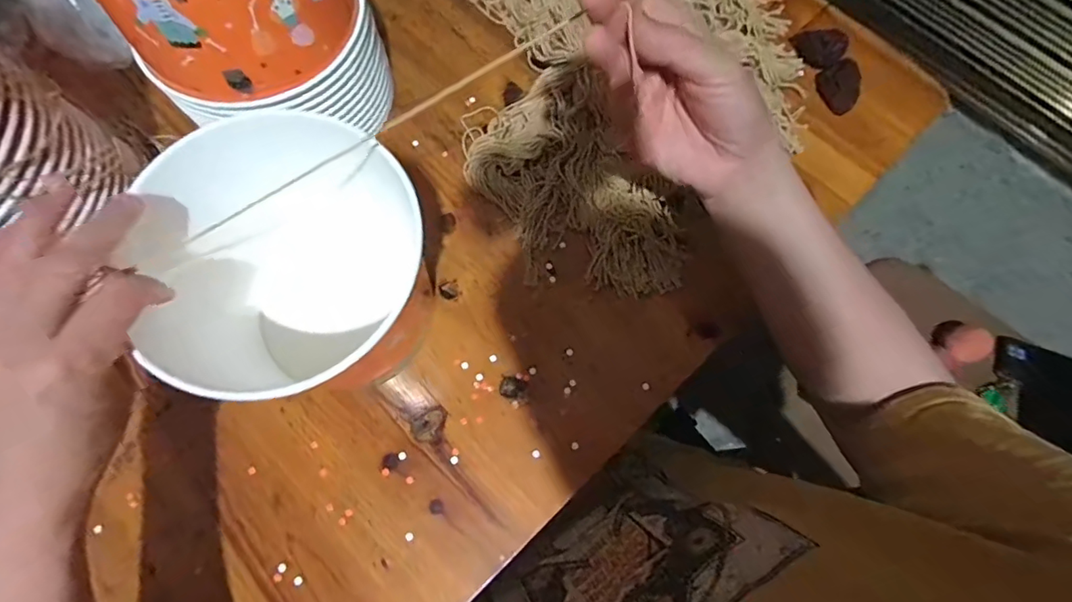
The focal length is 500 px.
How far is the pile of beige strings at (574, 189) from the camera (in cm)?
41.0
